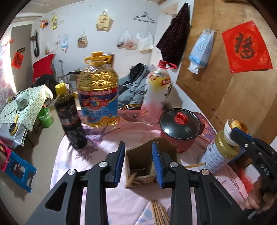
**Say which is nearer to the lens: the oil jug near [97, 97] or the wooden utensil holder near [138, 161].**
The wooden utensil holder.

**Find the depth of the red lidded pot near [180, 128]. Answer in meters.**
About 0.366 m.

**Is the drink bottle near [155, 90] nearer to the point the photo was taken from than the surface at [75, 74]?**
Yes.

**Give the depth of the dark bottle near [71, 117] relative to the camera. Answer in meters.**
About 0.293 m.

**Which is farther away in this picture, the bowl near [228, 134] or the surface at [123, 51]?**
The surface at [123, 51].

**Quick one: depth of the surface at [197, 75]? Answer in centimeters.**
About 79.3 cm.

